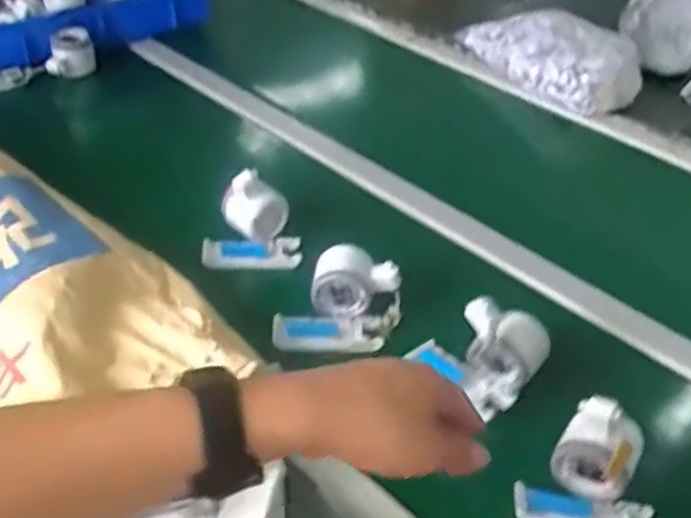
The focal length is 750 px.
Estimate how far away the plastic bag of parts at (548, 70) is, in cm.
112.4
